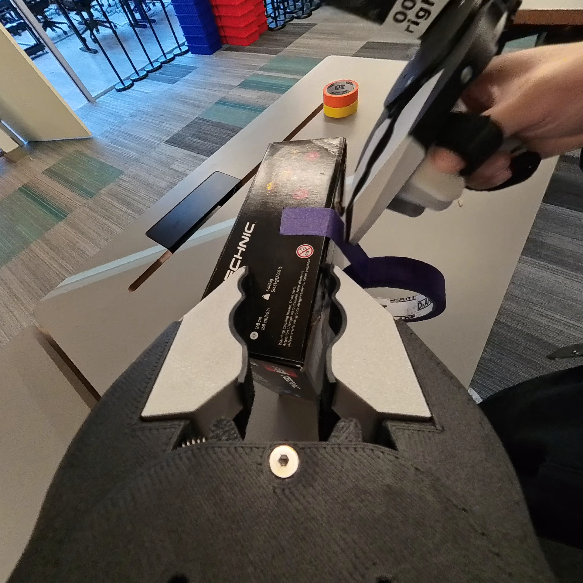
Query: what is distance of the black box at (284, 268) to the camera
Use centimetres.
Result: Looks like 15.3 cm.
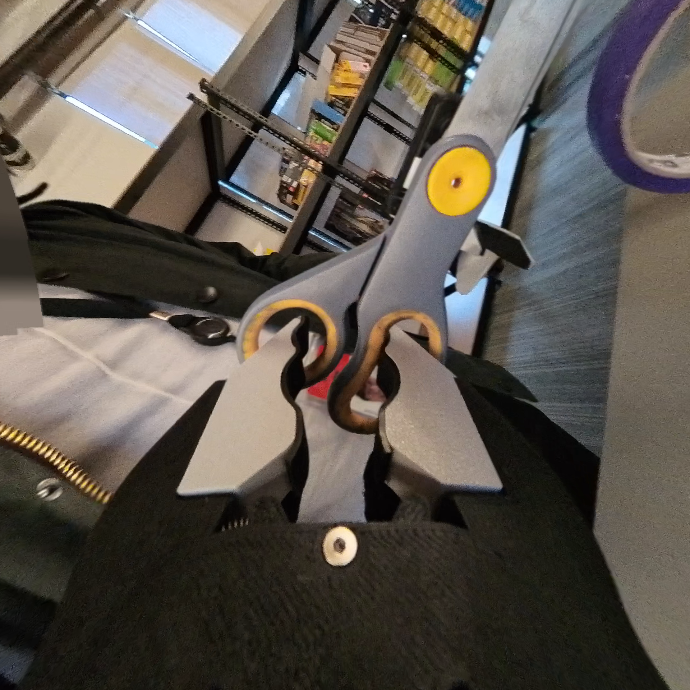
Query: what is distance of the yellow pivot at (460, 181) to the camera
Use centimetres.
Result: Looks like 9.2 cm.
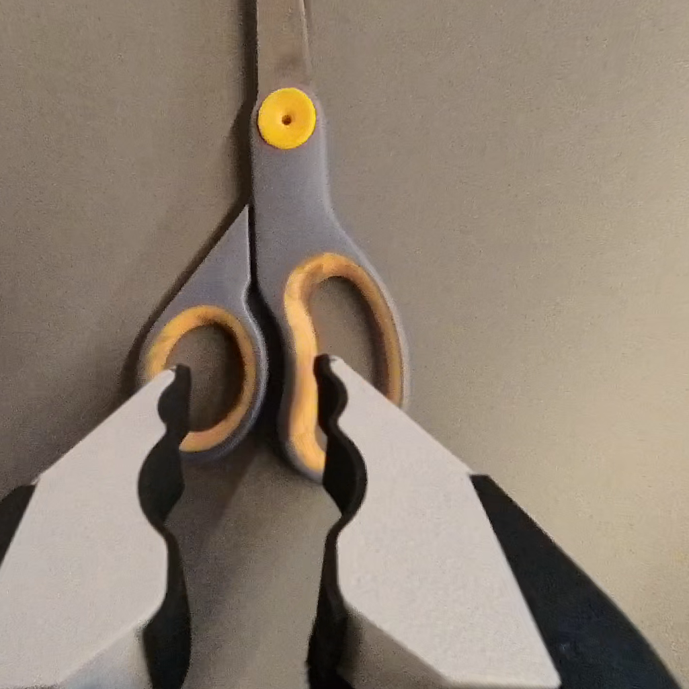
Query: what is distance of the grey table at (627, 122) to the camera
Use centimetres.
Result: Looks like 18.3 cm.
